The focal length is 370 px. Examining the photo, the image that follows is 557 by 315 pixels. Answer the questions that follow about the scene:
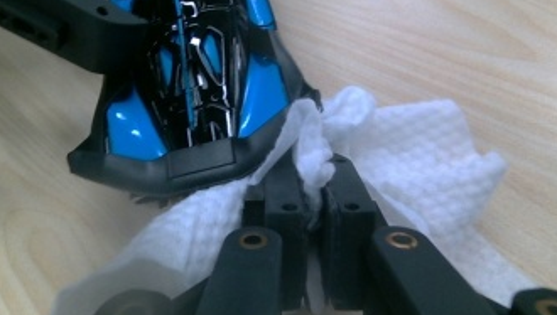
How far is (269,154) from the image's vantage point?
3.26 inches

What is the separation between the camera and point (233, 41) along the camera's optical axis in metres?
0.117

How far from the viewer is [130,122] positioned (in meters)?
0.107

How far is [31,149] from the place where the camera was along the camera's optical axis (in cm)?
14.2

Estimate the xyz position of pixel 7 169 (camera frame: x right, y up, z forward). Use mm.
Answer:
(-104, -5, 138)

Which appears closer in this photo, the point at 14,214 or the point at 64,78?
the point at 14,214

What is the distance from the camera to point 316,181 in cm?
8.3

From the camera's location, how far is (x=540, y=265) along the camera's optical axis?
10.1 centimetres

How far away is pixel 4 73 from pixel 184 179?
0.455 feet

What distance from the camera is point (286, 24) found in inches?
6.47

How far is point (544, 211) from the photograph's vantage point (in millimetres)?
108

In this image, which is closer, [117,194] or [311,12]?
[117,194]

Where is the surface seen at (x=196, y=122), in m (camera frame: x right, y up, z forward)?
(-0.023, 0.010, 0.103)

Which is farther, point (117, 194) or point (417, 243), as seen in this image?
point (117, 194)

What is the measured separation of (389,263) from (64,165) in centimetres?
12.5

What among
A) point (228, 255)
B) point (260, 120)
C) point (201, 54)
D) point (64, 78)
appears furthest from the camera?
point (64, 78)

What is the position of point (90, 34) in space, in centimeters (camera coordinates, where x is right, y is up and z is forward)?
(-5.2, 3.4, 9.9)

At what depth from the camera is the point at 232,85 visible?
0.110 metres

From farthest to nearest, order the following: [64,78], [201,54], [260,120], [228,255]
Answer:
[64,78]
[201,54]
[260,120]
[228,255]

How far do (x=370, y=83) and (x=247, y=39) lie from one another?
5.1cm

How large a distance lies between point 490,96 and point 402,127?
5.4 centimetres

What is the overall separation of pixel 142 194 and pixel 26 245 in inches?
2.48

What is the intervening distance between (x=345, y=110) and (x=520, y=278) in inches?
2.39
